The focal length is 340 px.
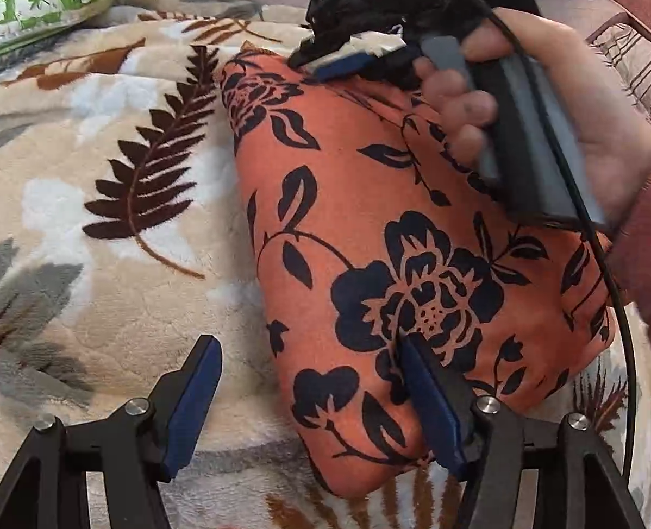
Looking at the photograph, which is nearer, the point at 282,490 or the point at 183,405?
the point at 183,405

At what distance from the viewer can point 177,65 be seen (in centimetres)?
21.7

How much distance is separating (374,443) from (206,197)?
146mm

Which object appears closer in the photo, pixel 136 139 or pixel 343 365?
pixel 343 365

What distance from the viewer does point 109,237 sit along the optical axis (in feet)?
0.466

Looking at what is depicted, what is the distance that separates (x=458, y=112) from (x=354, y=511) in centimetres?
17.1

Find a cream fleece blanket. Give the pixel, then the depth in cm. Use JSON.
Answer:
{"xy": [53, 184], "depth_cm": 14.4}

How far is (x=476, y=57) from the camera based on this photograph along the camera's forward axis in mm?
115

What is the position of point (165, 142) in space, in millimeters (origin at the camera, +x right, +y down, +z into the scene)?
(-102, -78, 185)

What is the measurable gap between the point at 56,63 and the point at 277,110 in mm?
244

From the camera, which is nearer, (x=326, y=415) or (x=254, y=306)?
(x=326, y=415)

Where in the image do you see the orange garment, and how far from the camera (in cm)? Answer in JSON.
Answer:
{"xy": [394, 218], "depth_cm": 12.6}

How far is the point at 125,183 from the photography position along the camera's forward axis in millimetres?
161

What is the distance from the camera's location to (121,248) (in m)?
0.142

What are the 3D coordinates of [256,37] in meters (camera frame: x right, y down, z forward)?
(-0.071, -0.242, 0.289)

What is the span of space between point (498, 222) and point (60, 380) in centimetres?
21.0

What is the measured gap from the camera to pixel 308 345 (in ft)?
0.336

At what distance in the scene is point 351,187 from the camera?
0.126 metres

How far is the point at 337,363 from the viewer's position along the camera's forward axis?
0.325 feet
